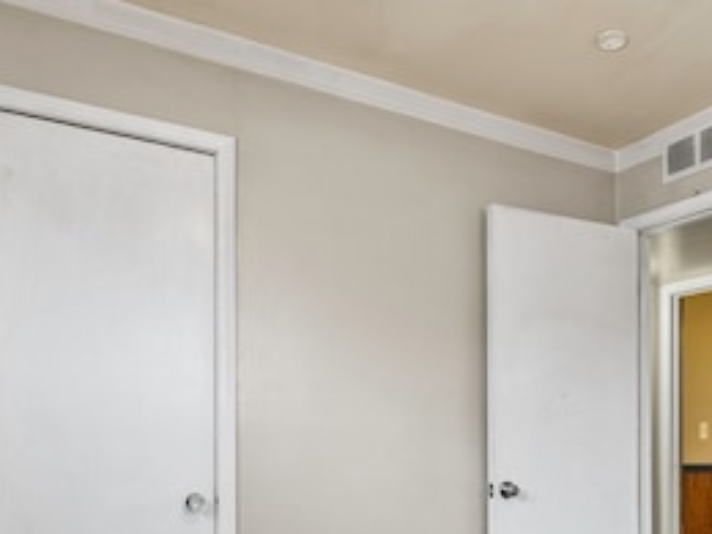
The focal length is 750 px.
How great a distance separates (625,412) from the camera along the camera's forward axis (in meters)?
3.24

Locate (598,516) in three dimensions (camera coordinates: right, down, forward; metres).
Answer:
(1.09, 1.12, 3.10)

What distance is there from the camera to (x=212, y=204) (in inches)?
111

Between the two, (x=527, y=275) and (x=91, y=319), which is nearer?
(x=91, y=319)

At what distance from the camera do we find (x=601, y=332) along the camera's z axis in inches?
129

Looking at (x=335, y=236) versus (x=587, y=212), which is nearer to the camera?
(x=335, y=236)

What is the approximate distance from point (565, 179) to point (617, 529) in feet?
5.46

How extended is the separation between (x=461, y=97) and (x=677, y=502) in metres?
3.15

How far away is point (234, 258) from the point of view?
9.18 feet

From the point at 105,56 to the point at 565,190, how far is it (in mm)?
1953

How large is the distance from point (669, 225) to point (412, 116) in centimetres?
127

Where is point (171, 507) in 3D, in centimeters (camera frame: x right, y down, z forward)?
(-60, 82, 256)

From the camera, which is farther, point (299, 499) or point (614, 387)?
point (614, 387)

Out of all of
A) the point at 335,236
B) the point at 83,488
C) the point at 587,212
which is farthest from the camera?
the point at 587,212

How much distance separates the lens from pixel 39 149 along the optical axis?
2630 mm

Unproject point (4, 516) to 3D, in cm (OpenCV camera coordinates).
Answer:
(-103, 77, 239)

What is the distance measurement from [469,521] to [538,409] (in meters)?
0.56

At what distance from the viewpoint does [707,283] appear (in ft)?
14.8

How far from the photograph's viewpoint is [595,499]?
10.2 feet

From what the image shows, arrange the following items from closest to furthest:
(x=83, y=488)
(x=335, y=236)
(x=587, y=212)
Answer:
(x=83, y=488)
(x=335, y=236)
(x=587, y=212)

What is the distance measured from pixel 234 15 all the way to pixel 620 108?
156 cm

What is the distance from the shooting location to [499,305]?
3.11 metres

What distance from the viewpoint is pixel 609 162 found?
3638 mm
